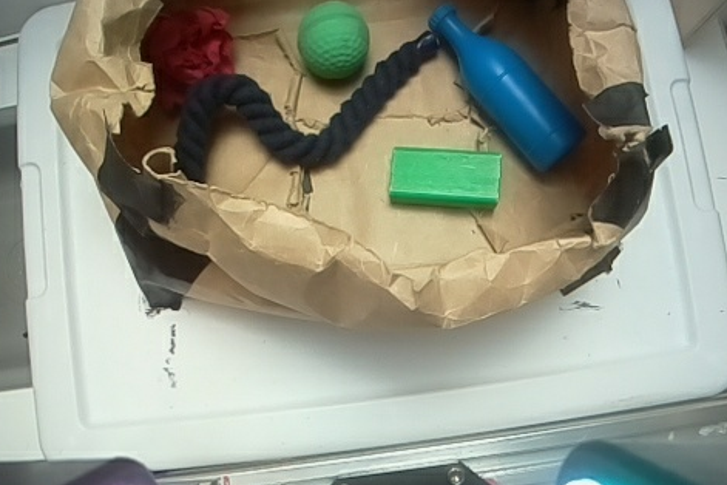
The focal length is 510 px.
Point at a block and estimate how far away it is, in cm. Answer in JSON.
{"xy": [448, 178], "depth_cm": 28.1}
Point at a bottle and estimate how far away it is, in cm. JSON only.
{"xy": [511, 87], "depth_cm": 27.2}
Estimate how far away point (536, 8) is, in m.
0.29
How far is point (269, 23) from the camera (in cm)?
30.6
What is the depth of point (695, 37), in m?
0.30
